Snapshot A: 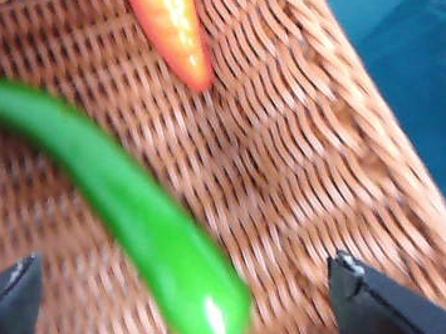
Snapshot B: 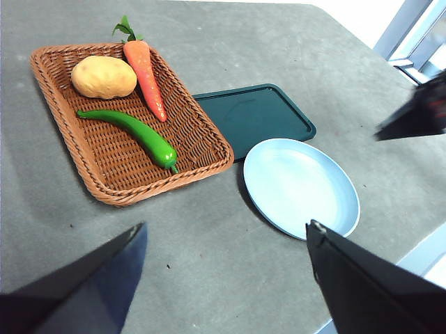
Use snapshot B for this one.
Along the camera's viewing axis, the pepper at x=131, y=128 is 449 mm out.
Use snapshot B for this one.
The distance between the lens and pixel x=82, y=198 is 399 mm.
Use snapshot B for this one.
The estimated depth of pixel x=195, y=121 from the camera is 476 mm.
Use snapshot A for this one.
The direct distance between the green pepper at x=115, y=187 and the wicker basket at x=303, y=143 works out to 74 mm.
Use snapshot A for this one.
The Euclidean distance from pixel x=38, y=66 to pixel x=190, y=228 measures 100 mm.
